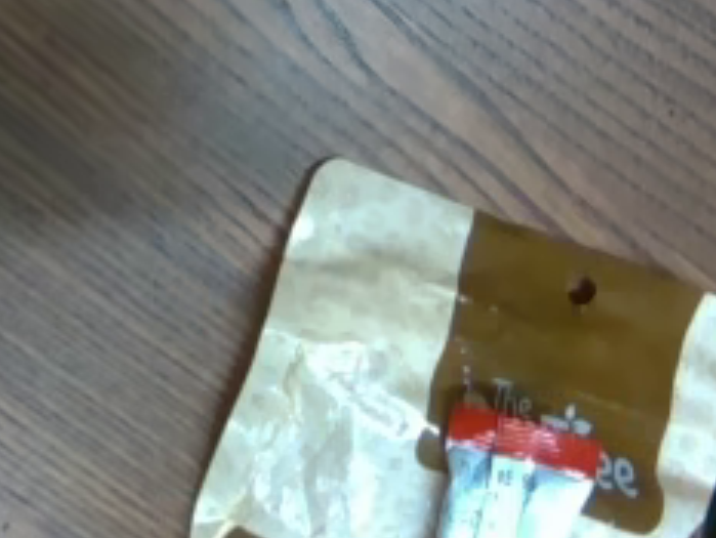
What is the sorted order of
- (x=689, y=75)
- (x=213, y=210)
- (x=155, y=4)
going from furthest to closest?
(x=689, y=75) > (x=213, y=210) > (x=155, y=4)

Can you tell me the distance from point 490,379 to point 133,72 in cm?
11.7

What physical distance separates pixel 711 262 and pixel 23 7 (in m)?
0.19

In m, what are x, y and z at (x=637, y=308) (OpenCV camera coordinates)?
(0.070, 0.009, 0.280)

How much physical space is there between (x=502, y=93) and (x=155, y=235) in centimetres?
9.2

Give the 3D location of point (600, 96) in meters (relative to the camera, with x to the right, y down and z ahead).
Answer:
(0.059, -0.043, 0.260)

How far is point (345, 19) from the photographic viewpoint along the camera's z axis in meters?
0.24

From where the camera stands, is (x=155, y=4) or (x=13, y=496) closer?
(x=155, y=4)

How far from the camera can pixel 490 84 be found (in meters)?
0.25

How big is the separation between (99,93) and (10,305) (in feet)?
0.19

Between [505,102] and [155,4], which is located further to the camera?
[505,102]

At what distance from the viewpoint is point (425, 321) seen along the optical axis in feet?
0.85

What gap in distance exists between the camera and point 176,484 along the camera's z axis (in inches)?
10.62

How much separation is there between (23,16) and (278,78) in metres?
0.06

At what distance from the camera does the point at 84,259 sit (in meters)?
0.24

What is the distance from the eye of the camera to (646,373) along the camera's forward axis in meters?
0.28

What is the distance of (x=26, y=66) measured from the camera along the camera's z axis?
219mm

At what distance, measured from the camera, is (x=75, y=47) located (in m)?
0.22

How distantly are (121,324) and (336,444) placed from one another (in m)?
0.06

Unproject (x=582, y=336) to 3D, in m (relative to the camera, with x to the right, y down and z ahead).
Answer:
(0.055, 0.016, 0.274)

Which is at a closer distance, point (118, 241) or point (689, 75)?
point (118, 241)

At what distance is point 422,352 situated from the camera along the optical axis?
260mm

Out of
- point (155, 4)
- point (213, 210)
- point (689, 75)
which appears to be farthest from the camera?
point (689, 75)
